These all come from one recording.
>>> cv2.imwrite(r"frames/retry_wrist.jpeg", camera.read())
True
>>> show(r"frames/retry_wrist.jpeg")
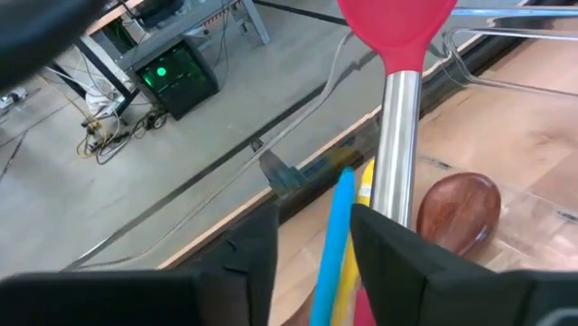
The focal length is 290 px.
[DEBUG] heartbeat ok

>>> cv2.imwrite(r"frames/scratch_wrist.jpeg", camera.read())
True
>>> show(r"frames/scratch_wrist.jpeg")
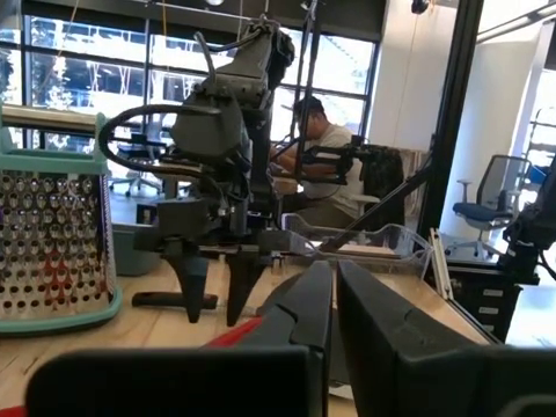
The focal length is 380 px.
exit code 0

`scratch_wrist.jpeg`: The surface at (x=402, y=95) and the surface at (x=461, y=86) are 403 cm apart.
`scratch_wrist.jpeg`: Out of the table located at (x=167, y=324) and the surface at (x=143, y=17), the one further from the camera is the surface at (x=143, y=17).
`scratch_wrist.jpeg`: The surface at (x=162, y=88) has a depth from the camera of 459 cm.
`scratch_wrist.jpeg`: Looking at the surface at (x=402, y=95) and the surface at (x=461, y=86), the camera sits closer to the surface at (x=461, y=86).
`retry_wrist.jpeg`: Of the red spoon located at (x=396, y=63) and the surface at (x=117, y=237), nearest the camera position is the red spoon located at (x=396, y=63).
